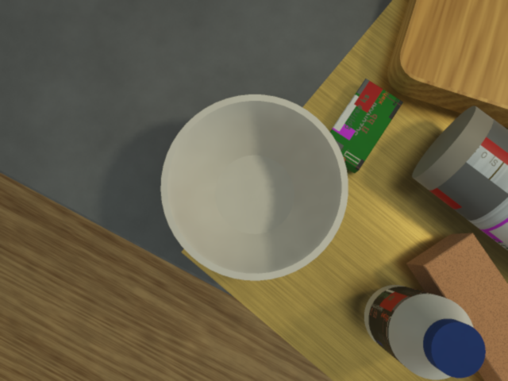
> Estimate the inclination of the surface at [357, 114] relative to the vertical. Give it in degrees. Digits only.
90
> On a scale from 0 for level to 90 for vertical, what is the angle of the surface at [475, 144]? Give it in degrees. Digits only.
2
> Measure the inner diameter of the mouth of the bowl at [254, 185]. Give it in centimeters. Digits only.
12
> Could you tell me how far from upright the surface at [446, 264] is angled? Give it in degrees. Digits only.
90
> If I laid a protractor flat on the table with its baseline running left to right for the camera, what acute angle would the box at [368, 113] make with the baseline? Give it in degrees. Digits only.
56
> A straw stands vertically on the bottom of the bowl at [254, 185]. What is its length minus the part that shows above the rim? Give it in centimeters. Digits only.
6
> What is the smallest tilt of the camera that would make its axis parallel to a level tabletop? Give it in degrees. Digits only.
84
